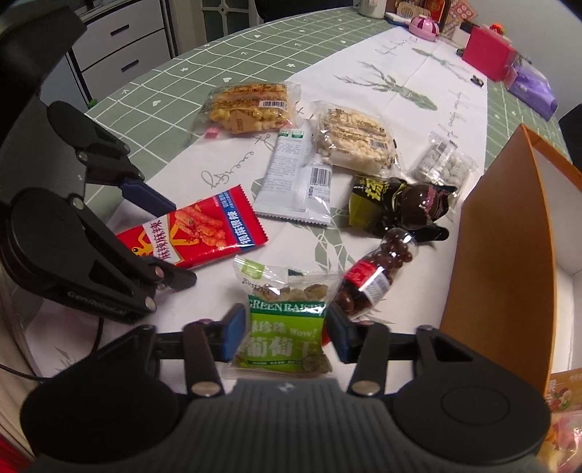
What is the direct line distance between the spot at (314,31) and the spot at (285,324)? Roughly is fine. 60 centimetres
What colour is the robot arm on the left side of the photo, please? Black
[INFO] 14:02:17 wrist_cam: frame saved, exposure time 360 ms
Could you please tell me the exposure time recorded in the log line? 360 ms
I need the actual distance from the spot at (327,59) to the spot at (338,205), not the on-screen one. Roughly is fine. 31 centimetres
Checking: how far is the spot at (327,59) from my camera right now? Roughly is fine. 38 centimetres
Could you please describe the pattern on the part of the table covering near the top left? It has a grid of green squares separated by pale lines.
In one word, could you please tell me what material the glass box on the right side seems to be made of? Cardboard
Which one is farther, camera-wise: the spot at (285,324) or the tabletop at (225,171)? the tabletop
